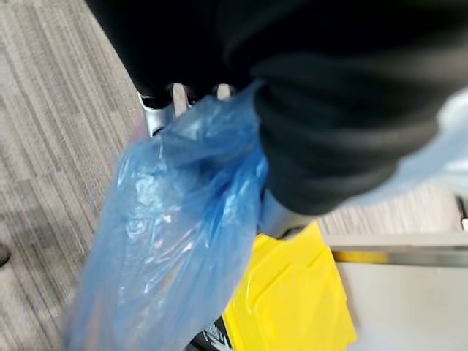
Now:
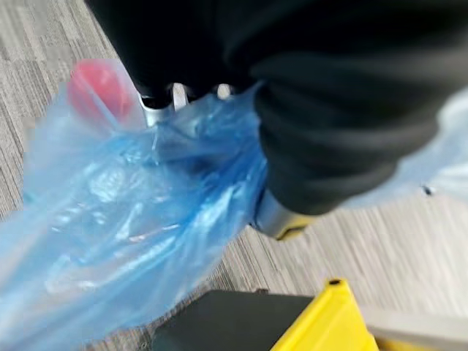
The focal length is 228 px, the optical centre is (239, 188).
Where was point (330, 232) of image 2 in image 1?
hidden
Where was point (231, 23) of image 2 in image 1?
on the gripper
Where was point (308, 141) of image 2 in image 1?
on the gripper
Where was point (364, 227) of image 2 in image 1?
hidden
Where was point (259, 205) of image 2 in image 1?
on the gripper
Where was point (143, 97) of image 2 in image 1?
on the gripper
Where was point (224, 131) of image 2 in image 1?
moved
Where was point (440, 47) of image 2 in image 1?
on the gripper
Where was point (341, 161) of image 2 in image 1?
on the gripper
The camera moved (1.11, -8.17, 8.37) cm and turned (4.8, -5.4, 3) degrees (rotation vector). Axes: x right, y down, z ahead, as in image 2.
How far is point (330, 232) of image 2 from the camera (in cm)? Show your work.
Match in image 1: hidden, so can't triangulate
Depth ≈ 94.5 cm
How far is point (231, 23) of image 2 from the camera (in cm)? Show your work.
Match in image 1: it moves with the camera, so can't triangulate
Depth ≈ 5.8 cm
